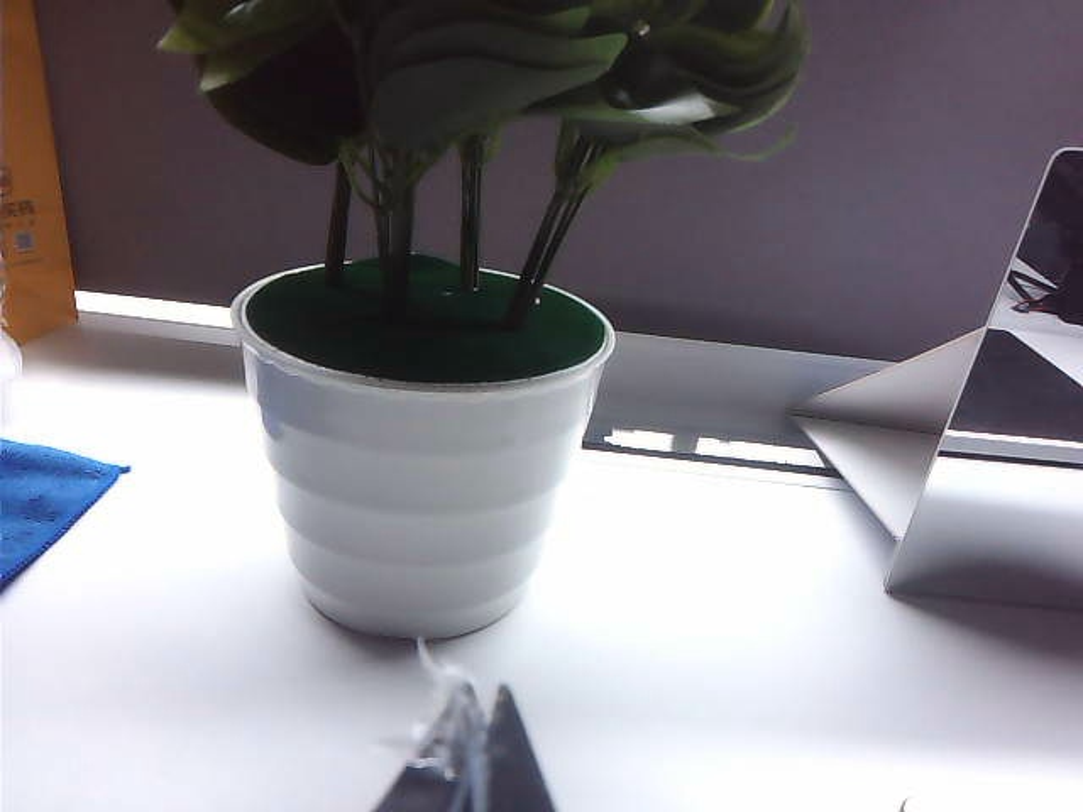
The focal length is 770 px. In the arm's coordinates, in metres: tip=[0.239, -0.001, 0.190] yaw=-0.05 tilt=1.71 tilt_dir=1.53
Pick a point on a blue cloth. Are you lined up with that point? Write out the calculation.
Blue cloth: at (41, 499)
Where the gripper would land if it went straight down: below the image
Error right in the image: about -0.246 m
Error up in the image: about 0.275 m
Image right, in the arm's axes = (cos(yaw), sin(yaw)) = (cos(-0.05), sin(-0.05)) = (0.999, -0.050)
Image up, in the arm's axes = (-sin(yaw), cos(yaw)) = (0.050, 0.999)
Move = error right * image right + error up * image up = -0.246 * (0.999, -0.050) + 0.275 * (0.050, 0.999) = (-0.232, 0.287) m
New position = tip + move = (0.239, -0.001) + (-0.232, 0.287) = (0.007, 0.286) m
Length of the move = sqrt((-0.232)^2 + 0.287^2) = 0.369 m
Lined up (within 0.02 m)? 0.369 >= 0.02, so no
